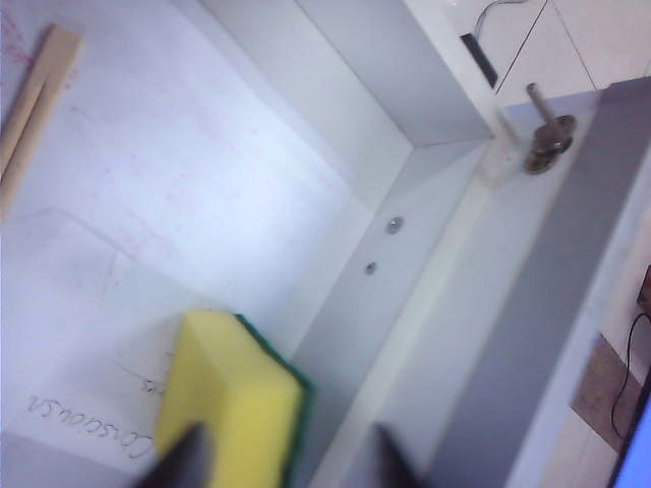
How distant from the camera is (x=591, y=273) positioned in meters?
0.21

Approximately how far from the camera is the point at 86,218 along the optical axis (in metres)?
0.20

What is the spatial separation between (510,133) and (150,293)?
0.22 metres

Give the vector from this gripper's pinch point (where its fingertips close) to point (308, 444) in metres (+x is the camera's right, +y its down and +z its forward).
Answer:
(-0.004, 0.066, 0.146)

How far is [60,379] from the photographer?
20.5cm

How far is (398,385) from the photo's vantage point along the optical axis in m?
0.24

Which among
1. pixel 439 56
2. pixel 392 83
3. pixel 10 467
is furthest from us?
pixel 392 83

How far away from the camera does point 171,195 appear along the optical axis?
0.23 meters

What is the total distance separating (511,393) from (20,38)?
24.9 cm

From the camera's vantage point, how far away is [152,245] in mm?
223

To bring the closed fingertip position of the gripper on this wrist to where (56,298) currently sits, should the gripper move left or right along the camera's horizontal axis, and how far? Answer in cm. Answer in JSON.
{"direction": "left", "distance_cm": 11.1}

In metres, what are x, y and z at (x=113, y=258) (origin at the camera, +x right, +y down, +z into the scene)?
(-0.102, 0.006, 0.213)

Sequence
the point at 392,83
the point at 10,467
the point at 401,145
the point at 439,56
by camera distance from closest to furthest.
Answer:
the point at 10,467
the point at 439,56
the point at 392,83
the point at 401,145

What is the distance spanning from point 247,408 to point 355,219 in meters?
0.16

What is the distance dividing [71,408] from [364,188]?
0.647 ft

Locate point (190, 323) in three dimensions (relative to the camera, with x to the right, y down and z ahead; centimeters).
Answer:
(-6.8, 3.7, 21.8)

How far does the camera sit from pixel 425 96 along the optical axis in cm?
27.1

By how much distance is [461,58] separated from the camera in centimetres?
24.6

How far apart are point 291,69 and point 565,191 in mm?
160

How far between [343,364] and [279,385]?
0.327ft

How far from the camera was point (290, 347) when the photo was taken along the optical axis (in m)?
0.28

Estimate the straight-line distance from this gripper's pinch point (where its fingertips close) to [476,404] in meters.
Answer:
0.14

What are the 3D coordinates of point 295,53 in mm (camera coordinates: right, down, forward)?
(-22, -107, 258)

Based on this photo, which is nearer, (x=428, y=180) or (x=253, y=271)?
(x=253, y=271)

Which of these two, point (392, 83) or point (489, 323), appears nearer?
point (489, 323)

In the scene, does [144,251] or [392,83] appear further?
[392,83]

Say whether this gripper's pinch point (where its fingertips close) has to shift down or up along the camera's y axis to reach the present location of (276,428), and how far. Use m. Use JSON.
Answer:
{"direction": "down", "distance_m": 0.024}
